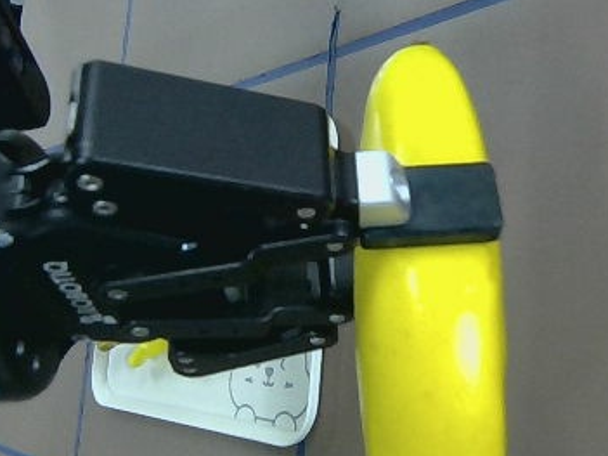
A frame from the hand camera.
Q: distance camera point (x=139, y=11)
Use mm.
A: 972 mm
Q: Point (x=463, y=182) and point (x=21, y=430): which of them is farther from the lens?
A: Point (x=21, y=430)
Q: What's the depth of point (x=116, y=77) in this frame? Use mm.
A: 216 mm
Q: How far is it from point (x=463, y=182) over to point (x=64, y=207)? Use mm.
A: 113 mm
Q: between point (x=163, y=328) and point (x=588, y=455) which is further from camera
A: Point (x=588, y=455)
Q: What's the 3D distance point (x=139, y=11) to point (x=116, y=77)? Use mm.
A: 800 mm
